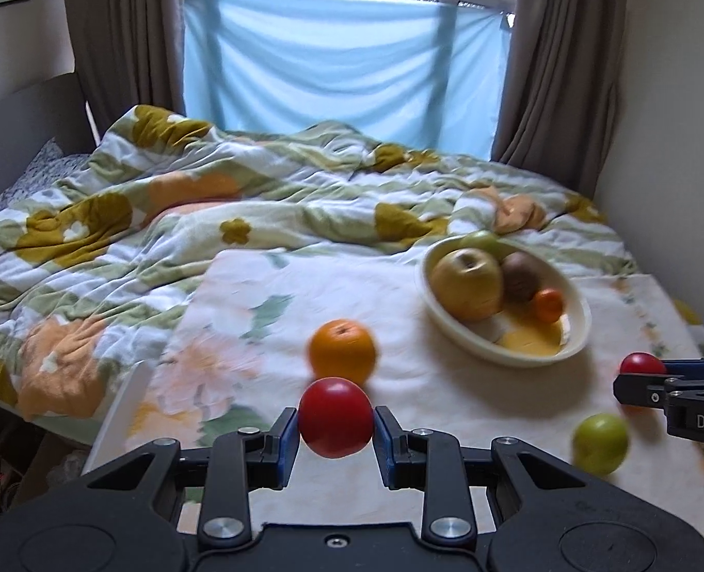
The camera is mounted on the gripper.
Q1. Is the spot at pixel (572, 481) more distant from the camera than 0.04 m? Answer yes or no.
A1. Yes.

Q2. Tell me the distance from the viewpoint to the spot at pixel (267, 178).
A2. About 0.936 m.

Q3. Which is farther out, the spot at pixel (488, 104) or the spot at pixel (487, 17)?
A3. The spot at pixel (488, 104).

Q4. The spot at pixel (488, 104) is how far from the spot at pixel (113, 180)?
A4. About 1.422 m.

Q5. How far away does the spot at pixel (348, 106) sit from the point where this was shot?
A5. About 1.460 m.

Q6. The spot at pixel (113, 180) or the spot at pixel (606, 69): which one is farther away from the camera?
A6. The spot at pixel (606, 69).

